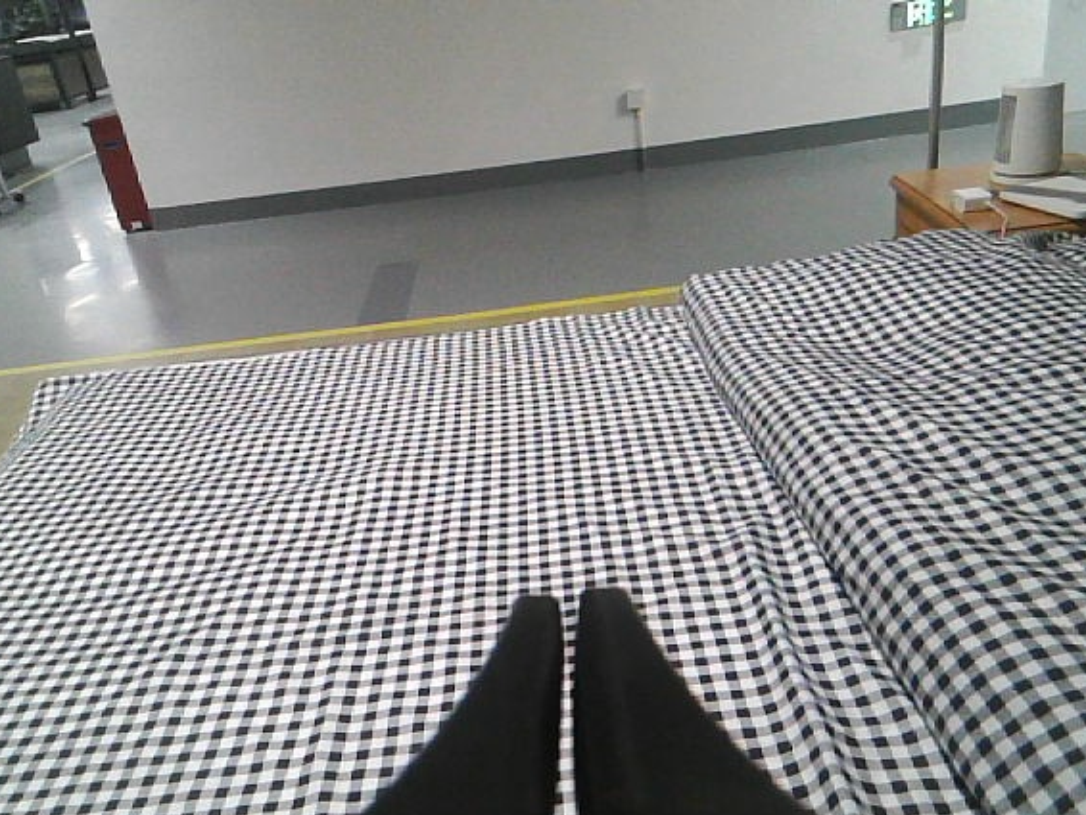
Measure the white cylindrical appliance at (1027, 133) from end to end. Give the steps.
Real size ≈ 17.4 cm
Edge pixels: (1026, 176), (1030, 80)
Size in the image = √((1030 - 1026)² + (176 - 80)²) = 96 px
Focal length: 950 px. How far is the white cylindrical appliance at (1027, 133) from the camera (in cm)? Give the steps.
Distance from the camera = focal length × real size / size in the image = 950 × 17.4 / 96 = 172.2 cm
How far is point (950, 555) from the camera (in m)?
0.720
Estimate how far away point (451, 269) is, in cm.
341.5
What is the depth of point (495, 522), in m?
0.979
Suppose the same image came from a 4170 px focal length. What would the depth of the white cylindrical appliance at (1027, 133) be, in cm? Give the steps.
Distance from the camera = focal length × real size / size in the image = 4170 × 17.4 / 96 = 755.8 cm
